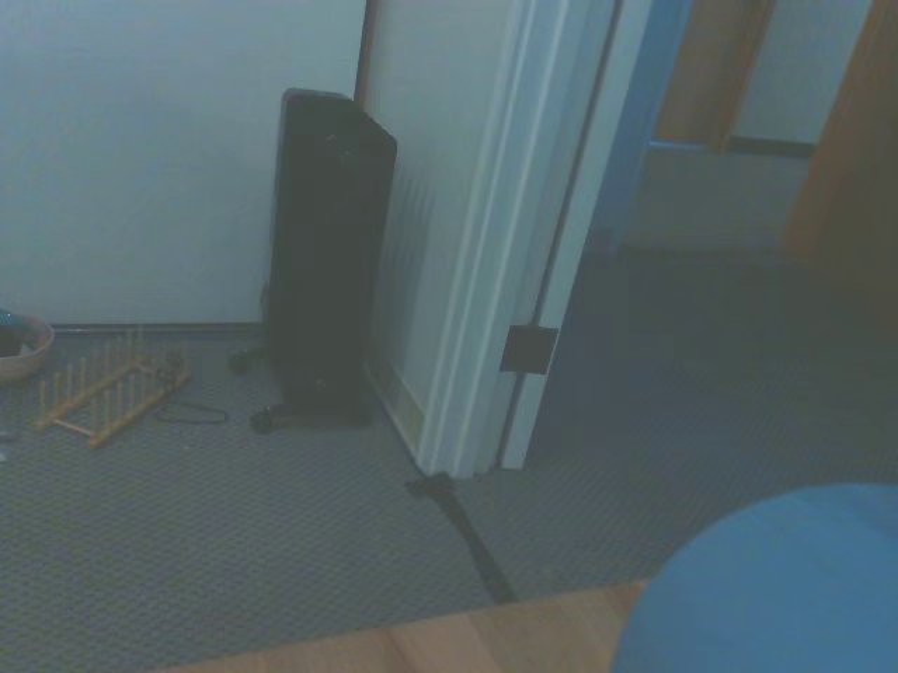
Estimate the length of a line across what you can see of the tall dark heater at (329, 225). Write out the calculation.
Physical size ≈ 72.1 cm
Edges: (310, 423), (342, 98)
Apparent size = √((342 - 310)² + (423 - 98)²) = 327 px
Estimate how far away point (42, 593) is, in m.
1.382
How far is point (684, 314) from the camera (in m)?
2.957
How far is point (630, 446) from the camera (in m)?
2.115
